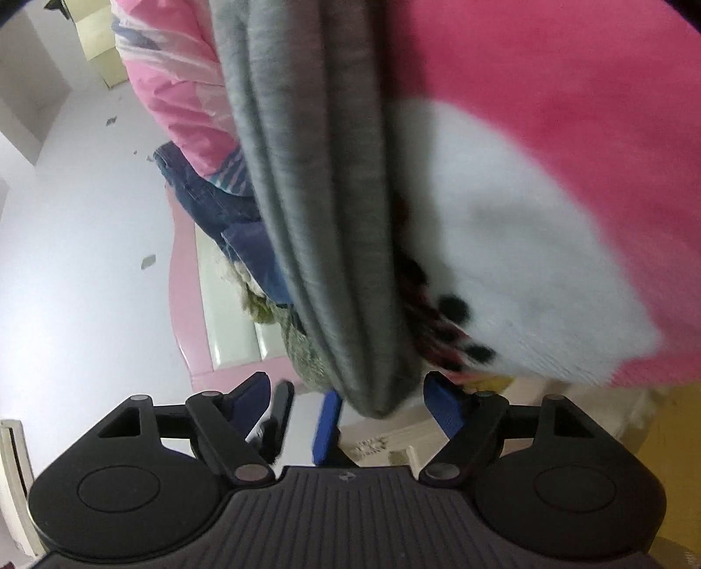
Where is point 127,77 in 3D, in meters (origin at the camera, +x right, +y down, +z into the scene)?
(-1.582, -1.583, 1.517)

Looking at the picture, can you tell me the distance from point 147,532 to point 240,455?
2.9cm

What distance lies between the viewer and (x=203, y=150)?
1.624 ft

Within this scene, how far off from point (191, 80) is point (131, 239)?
1174mm

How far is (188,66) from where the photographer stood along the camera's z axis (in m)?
0.36

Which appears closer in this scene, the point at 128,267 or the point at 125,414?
the point at 125,414

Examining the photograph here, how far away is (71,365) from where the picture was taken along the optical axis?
1090 millimetres

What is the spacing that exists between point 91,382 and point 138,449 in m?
1.54

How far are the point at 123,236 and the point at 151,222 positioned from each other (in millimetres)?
167

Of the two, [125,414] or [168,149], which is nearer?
[125,414]

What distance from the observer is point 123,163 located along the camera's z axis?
4.517 feet

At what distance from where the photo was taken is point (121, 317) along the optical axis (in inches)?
46.10

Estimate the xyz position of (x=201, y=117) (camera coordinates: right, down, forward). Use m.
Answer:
(-0.247, -0.305, 0.449)

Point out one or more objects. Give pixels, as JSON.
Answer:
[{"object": "blanket", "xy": [547, 109]}]

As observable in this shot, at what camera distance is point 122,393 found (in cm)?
108.9

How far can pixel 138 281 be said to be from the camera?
3.990 ft

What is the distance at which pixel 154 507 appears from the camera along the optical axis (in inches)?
1.57

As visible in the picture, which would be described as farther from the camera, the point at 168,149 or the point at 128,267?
the point at 128,267
